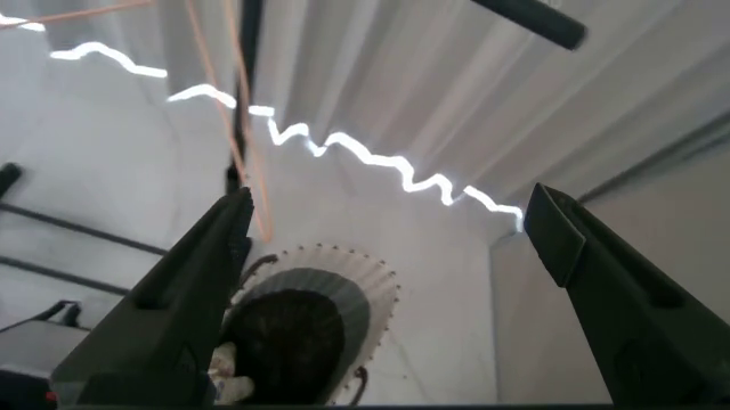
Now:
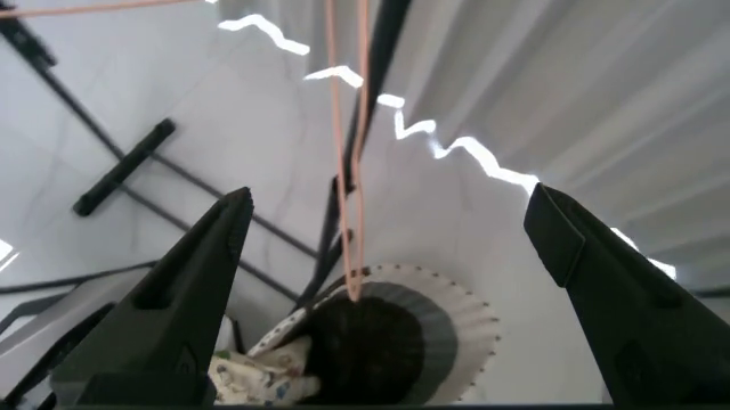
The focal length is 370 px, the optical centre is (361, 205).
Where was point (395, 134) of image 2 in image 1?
[272, 141]
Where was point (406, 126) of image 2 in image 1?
[280, 132]
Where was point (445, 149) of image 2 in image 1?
[320, 147]
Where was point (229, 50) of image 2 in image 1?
[73, 81]
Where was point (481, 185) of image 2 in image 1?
[360, 172]
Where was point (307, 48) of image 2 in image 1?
[163, 71]
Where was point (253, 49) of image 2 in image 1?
[100, 77]
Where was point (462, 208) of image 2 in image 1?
[348, 196]
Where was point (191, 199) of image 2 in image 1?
[60, 245]
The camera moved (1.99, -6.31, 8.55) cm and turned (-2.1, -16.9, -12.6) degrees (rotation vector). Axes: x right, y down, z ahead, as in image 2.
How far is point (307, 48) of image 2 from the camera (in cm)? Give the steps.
Match in image 1: (163, 71)
Lens distortion: small
Without the rotation = (163, 71) rotated by (2.1, 16.9, 12.6) degrees = (316, 43)
Shift in x = 316 - 307 = 9 px, too small to triangulate
Depth ≈ 138.5 cm
